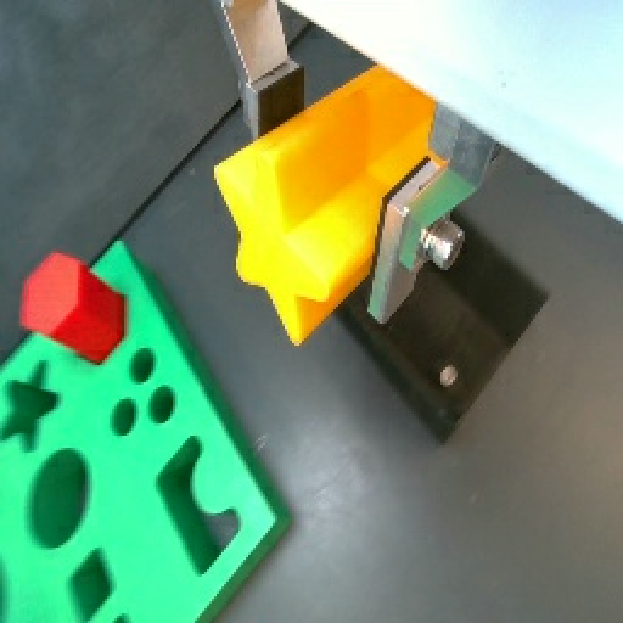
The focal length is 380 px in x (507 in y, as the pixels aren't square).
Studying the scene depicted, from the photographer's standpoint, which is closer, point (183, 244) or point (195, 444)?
point (195, 444)

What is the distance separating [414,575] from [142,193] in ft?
1.194

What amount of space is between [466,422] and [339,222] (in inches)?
7.97

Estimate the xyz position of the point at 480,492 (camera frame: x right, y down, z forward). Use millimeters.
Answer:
(126, 96, 270)

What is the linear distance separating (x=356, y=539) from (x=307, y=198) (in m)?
0.214

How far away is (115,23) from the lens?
359 mm

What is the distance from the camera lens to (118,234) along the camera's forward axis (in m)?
0.398

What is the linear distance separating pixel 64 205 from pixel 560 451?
0.459 m

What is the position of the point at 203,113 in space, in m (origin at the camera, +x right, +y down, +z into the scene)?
(-0.107, -0.160, 0.402)

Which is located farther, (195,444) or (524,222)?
(524,222)

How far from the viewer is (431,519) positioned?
27.2 cm

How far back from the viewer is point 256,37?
0.439ft

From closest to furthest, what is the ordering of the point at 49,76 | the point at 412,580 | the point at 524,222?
the point at 412,580 → the point at 524,222 → the point at 49,76

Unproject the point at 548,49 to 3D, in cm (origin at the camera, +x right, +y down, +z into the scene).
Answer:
(3.9, -3.2, 6.0)

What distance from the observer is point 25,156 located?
35.5 cm

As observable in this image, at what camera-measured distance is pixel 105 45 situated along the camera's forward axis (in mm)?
360

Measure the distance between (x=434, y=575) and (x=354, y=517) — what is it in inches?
2.42

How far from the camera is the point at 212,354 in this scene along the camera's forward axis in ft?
1.126

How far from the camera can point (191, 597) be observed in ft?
0.798

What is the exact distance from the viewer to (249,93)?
0.140 m

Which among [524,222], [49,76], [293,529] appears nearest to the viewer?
[293,529]

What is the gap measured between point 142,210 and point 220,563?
285 mm

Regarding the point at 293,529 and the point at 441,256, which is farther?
the point at 293,529
